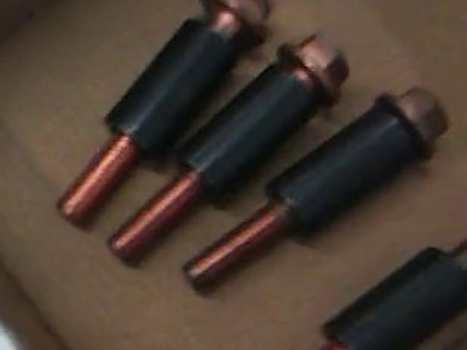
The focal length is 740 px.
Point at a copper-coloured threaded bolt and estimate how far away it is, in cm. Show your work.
Pixel: (179, 198)
Endpoints: (118, 256), (199, 175)
Apparent size = √((199 − 118)² + (256 − 175)²) = 115 px
Actual size ≈ 2.9 cm
Distance = focal length × actual size ÷ apparent size = 740 × 2.9 ÷ 115 = 18.7 cm
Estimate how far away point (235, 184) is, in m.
0.187
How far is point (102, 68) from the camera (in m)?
0.191
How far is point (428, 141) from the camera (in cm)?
17.9
